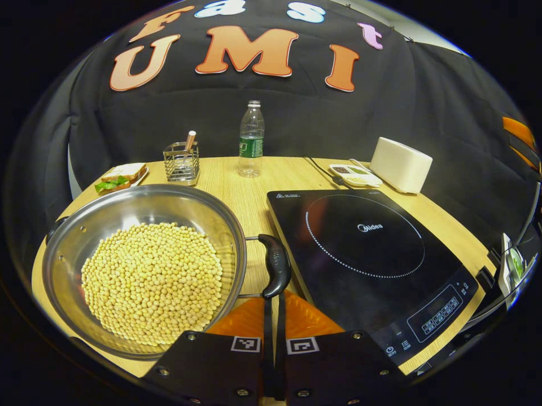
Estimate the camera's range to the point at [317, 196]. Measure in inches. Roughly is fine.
It's 12 inches away.
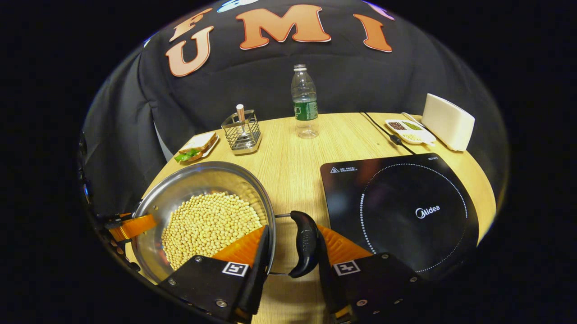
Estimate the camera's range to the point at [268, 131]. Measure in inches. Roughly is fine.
It's 18 inches away.
